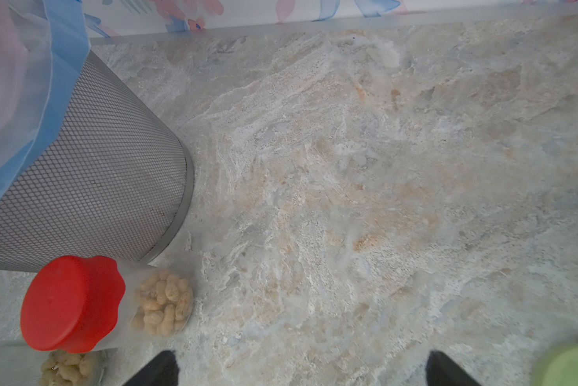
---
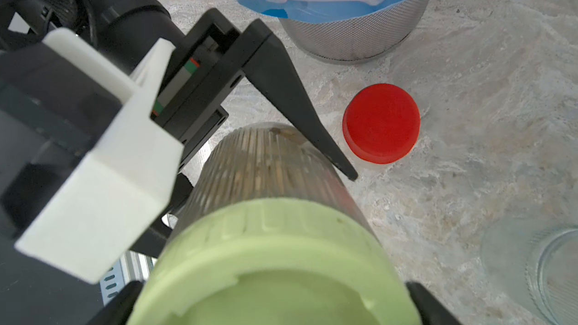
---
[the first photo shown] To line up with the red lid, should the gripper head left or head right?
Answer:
left
